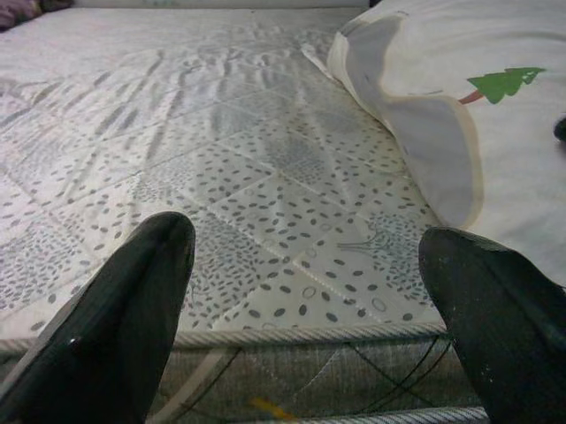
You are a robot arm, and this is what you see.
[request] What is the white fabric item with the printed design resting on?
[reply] The spotted, quilted surface.
[request] Depth difference? the spot at pixel (307, 28) vs. the point at pixel (495, 132). [centimetres]
[reply] 76.7 cm
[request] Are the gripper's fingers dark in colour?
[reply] Yes, they are dark.
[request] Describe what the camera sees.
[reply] Two dark gripper fingers reach in from the lower corners in front of a quilted, mattress-like surface covered in small grey spots. A white fabric item with a green and brown tree design rests at the upper right. A corded edge runs along the front of the quilted surface.
